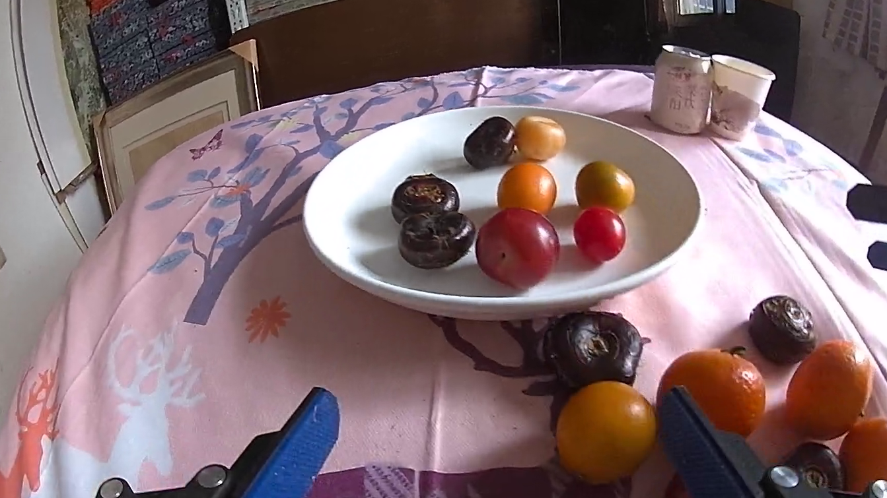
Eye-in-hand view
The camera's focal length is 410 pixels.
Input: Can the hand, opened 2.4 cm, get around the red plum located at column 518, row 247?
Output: nope
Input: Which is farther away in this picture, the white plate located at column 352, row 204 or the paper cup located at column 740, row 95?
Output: That would be the paper cup.
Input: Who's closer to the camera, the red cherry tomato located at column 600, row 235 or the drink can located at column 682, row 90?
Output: I'd say the red cherry tomato.
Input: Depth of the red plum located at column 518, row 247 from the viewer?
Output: Depth: 18.6 cm.
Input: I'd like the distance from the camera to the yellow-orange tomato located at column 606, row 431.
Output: Its depth is about 12.6 cm.
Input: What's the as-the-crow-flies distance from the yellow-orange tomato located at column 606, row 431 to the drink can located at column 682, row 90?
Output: Somewhere around 36.4 cm.
